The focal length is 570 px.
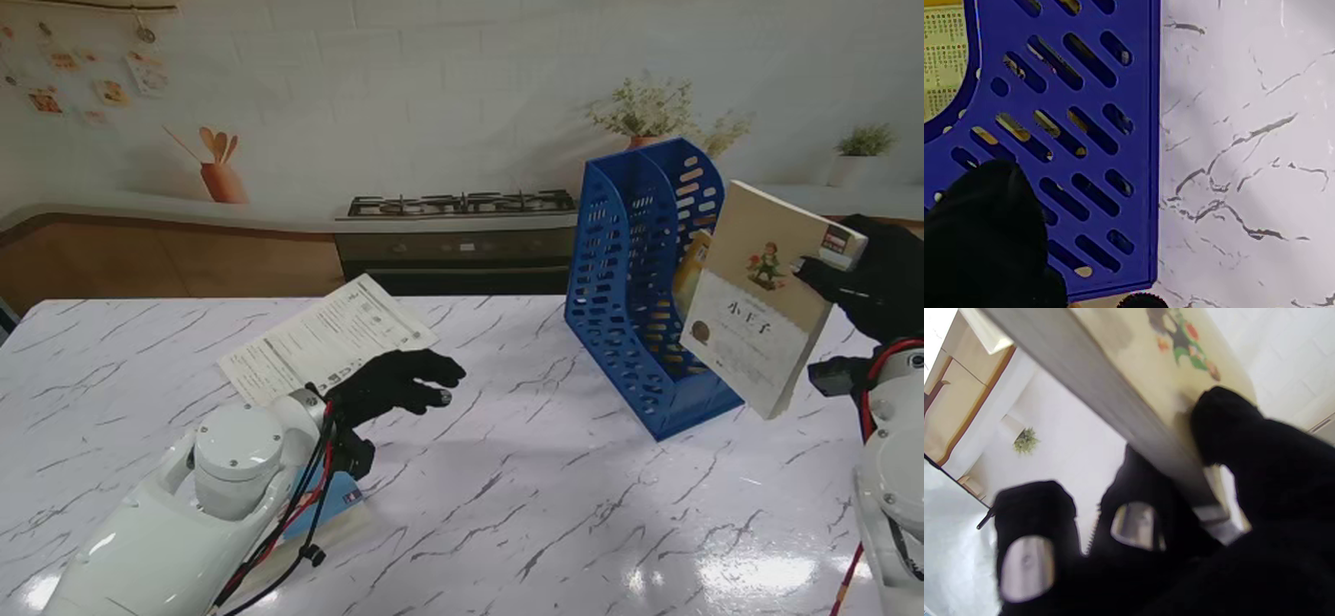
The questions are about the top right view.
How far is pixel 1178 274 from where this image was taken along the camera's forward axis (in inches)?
16.22

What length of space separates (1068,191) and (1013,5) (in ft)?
0.415

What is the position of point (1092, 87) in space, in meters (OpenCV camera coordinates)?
(-0.026, -0.043, 0.403)

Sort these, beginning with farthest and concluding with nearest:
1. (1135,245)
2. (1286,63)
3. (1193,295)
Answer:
(1135,245) → (1193,295) → (1286,63)

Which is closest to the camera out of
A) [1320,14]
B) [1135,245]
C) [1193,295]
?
[1320,14]

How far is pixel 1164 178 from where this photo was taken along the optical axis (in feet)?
1.387

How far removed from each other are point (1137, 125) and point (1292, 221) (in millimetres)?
165

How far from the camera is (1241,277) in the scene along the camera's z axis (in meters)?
0.328

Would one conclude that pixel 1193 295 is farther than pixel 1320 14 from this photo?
Yes

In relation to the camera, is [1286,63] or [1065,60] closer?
[1286,63]

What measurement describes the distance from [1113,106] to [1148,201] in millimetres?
76

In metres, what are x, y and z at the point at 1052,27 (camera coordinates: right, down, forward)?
(-0.050, -0.079, 0.386)

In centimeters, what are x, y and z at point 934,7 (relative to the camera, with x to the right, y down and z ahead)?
(-15.5, -11.3, 47.4)

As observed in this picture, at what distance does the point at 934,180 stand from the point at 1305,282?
0.795 feet

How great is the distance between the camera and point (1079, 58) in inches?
15.73

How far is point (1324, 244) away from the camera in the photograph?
0.258 metres

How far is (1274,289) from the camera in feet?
0.971

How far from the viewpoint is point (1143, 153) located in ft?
1.391

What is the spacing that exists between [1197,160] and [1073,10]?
12.8 centimetres

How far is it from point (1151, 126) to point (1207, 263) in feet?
0.359

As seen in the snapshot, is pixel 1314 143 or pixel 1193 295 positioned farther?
pixel 1193 295

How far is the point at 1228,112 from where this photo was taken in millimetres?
329

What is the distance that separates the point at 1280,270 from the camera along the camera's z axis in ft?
0.954
